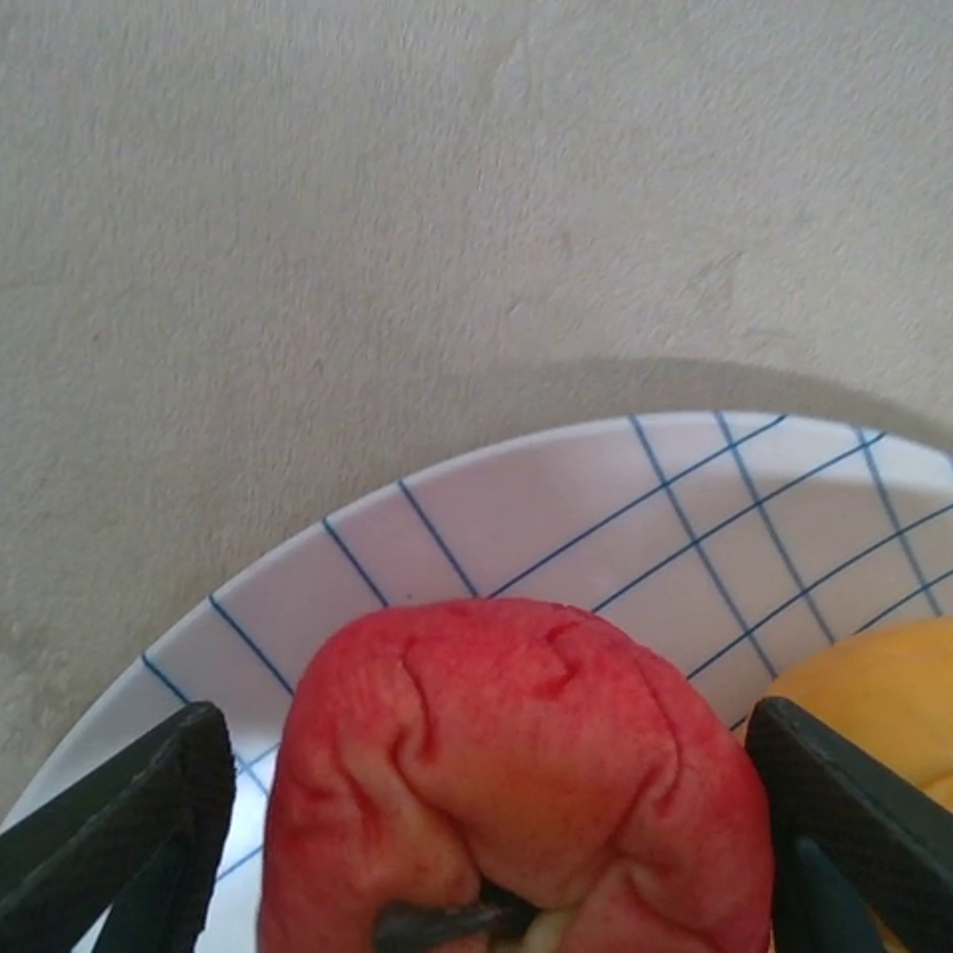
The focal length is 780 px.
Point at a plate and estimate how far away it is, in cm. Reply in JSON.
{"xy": [683, 499], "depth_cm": 12.7}
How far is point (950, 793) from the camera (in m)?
0.088
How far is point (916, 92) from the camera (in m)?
0.141
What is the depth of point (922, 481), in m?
0.131
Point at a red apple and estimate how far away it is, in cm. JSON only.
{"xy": [505, 695], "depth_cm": 7.7}
